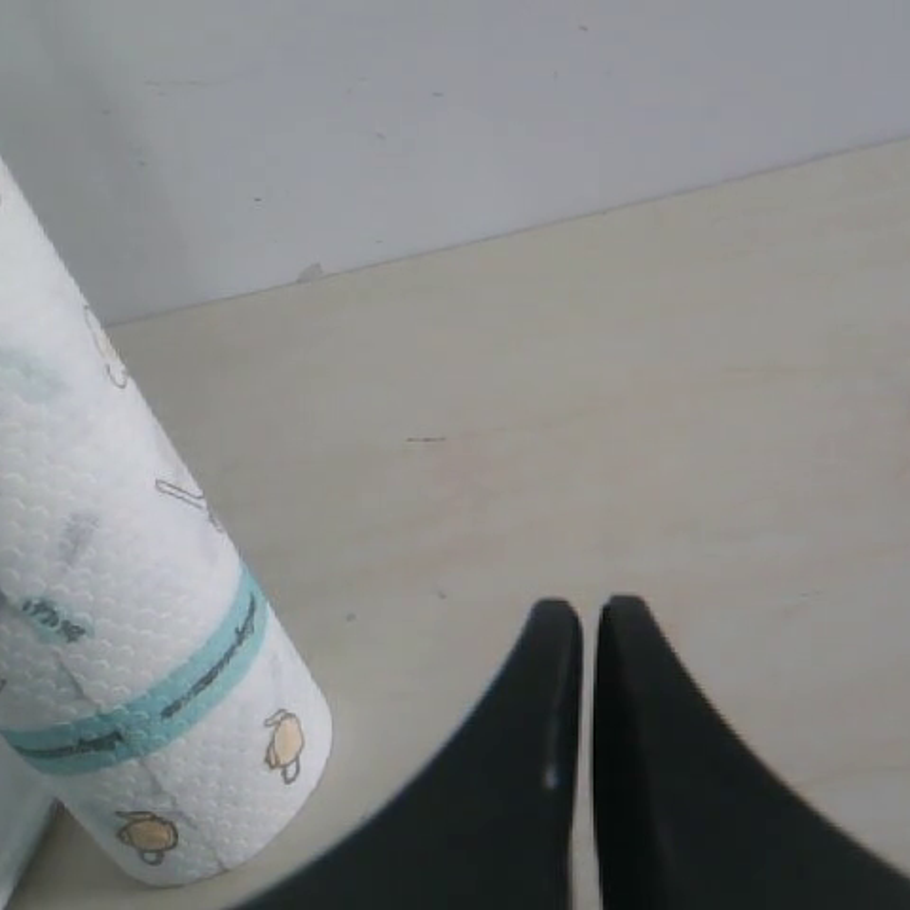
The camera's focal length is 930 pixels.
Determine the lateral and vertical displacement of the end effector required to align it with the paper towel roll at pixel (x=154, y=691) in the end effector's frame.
The gripper should go 12.4cm left and 9.6cm down.
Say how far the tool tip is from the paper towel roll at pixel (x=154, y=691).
That's about 20.1cm.
